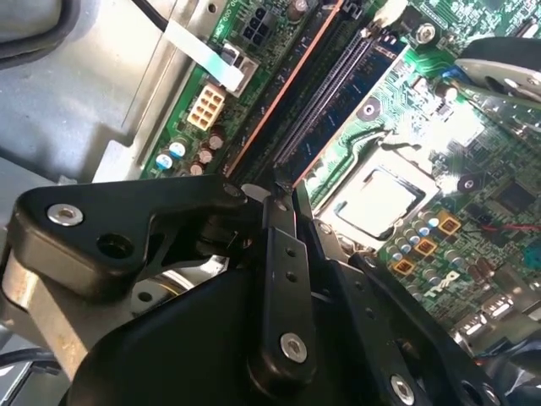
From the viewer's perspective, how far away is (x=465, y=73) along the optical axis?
5.40 inches

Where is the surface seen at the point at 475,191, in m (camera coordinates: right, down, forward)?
(0.117, -0.006, 0.189)

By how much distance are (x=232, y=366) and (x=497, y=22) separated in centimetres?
17.6

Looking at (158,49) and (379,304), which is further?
(158,49)

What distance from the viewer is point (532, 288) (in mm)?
205

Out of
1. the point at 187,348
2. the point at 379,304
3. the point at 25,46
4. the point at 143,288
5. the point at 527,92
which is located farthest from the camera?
the point at 143,288

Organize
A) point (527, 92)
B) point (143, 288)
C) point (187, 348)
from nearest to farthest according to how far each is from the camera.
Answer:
point (187, 348) → point (527, 92) → point (143, 288)

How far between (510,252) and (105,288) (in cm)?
23.7

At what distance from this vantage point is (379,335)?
0.075m

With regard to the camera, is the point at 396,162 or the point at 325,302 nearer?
the point at 325,302

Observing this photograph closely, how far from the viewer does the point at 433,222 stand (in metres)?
0.194

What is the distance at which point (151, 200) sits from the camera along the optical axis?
0.087m

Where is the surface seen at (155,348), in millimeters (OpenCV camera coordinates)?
(-20, 25, 58)

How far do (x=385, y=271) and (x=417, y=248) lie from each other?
0.331ft

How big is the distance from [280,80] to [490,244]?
6.69 inches

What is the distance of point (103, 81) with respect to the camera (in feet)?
0.565

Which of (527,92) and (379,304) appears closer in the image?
(379,304)

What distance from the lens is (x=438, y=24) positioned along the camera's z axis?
14.7 centimetres

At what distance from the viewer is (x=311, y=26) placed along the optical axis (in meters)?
0.133

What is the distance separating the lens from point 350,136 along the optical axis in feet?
0.561

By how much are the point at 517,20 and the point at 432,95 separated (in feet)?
0.144

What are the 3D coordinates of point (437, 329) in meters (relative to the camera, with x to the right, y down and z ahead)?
(0.047, 0.036, 0.094)

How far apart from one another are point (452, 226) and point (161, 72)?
7.16 inches
